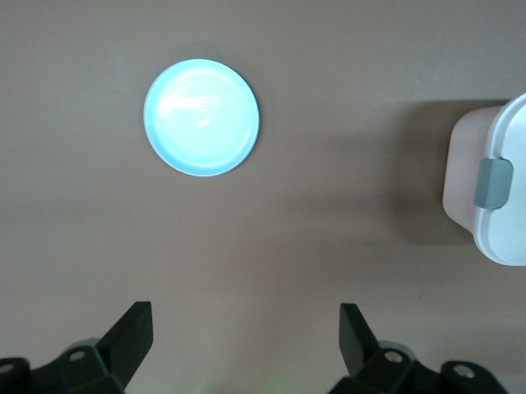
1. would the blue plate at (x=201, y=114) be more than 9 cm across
yep
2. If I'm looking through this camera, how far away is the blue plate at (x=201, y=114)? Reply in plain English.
About 52.4 cm.
